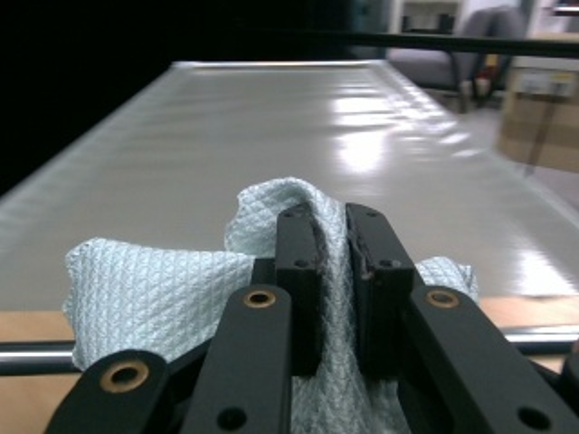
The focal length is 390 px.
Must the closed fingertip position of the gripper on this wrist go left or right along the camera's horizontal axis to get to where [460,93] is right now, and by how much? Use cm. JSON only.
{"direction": "right", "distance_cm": 143.6}

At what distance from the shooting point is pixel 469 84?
11.271 feet

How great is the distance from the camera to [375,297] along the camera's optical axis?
0.075 m

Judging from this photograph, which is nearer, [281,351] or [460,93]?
[281,351]

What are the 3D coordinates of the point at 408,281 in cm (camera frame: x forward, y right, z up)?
(7.5, 2.3, -1.2)

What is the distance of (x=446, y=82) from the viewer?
3.214 meters

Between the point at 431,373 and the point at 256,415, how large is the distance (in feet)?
0.093

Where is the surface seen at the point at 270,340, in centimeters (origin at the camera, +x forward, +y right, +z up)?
(6.0, -0.3, -1.9)

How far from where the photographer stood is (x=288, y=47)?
1.506 m

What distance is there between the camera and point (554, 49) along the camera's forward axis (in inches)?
46.66

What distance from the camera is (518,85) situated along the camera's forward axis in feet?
4.506

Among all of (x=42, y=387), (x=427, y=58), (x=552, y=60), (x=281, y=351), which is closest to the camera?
(x=281, y=351)

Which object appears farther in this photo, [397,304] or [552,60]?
[552,60]

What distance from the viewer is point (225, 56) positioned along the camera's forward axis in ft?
5.132

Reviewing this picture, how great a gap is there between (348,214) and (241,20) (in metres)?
1.596

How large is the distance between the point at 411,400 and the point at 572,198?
2.370 m

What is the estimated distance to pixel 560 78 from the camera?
1.301m

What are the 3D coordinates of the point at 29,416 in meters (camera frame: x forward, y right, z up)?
(0.309, -0.203, -0.156)

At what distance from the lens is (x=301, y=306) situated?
7.7 centimetres

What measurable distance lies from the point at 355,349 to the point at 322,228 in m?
0.029

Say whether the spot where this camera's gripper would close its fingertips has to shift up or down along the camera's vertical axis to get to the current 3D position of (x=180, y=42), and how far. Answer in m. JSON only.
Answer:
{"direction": "up", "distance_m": 0.585}

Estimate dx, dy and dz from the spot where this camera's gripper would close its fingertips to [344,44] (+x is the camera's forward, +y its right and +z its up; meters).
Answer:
(1.349, 0.196, 0.653)

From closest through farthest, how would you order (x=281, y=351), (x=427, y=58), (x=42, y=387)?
1. (x=281, y=351)
2. (x=42, y=387)
3. (x=427, y=58)

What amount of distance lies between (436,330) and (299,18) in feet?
5.247

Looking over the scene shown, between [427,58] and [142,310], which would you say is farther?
[427,58]

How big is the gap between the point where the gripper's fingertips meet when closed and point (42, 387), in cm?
33.7

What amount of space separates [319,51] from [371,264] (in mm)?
1564
